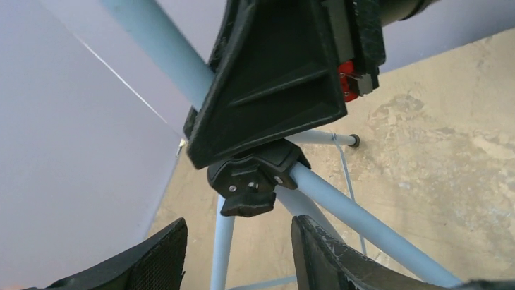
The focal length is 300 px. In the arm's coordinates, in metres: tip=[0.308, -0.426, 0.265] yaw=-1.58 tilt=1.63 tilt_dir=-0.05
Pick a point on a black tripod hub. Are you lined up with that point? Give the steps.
Black tripod hub: pixel (252, 180)
Spot straight below the gripper: below the image
Offset right in the image ~ 0.004 m
Offset up in the image ~ 0.028 m
Image right, in the arm's axes = (cos(yaw), sin(yaw)) = (cos(-1.58), sin(-1.58)) = (-0.009, -1.000)
Image up, in the arm's axes = (-sin(yaw), cos(yaw)) = (1.000, -0.009)
Move = offset right * image right + offset up * image up = 0.004 * (-0.009, -1.000) + 0.028 * (1.000, -0.009) = (0.028, -0.004) m
New position = tip + move = (0.308, -0.426) + (0.028, -0.004) = (0.336, -0.430) m
Distance to move = sqrt(0.028**2 + (-0.004)**2) = 0.028 m
Lined up (within 0.02 m)? 0.028 >= 0.02, so no
